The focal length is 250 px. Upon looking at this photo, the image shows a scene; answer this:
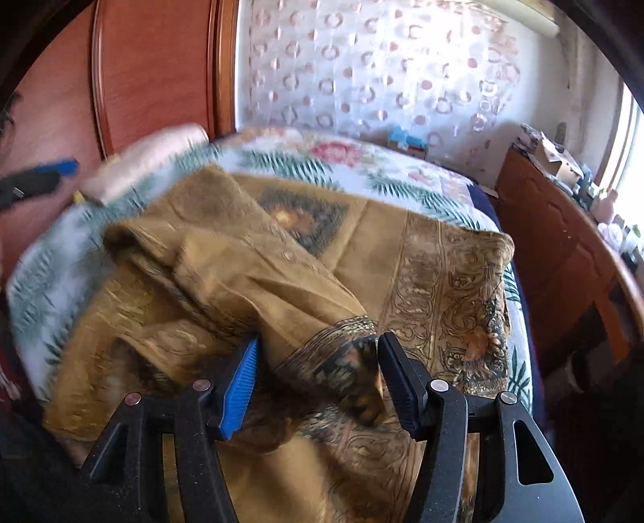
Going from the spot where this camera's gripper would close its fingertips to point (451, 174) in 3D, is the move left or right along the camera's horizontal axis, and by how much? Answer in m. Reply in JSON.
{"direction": "right", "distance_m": 0.774}

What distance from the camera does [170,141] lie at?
34.2 cm

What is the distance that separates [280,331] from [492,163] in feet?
7.538

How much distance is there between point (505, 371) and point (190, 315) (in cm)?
20.8

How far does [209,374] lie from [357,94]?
213.9 centimetres

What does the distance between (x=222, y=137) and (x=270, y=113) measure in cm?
95.7

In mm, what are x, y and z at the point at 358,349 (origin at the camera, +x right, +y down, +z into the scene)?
(16, 31, 101)

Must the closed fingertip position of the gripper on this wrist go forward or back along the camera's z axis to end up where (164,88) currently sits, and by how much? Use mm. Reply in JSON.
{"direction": "forward", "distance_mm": 574}

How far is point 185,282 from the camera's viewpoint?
124mm

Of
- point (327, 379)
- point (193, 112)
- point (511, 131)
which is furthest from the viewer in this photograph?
point (511, 131)

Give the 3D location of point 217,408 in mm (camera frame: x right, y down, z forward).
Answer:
(-31, 40, 64)

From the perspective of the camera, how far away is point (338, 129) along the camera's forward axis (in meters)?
1.847

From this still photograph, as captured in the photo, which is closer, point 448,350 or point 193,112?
point 448,350

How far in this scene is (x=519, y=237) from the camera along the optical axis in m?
1.225

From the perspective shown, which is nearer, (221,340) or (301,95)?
(221,340)

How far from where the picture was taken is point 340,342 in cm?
10.1

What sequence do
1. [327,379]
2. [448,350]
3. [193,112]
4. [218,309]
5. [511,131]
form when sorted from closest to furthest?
[327,379] → [218,309] → [448,350] → [193,112] → [511,131]

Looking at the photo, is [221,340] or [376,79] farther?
[376,79]

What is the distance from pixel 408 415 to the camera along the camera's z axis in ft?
0.221

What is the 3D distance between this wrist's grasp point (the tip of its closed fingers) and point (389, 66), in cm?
209.7

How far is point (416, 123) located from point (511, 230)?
1.094m

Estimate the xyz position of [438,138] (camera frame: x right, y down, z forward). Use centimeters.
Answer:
(95.9, -110.4, 161.8)

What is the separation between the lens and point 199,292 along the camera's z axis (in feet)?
0.401

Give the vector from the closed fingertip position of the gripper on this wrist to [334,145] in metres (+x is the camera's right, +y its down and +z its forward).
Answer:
(0.082, -0.756, 1.118)

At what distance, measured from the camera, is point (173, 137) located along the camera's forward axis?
34.7 cm

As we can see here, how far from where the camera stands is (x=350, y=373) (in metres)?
0.099

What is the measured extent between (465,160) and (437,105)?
51.4 centimetres
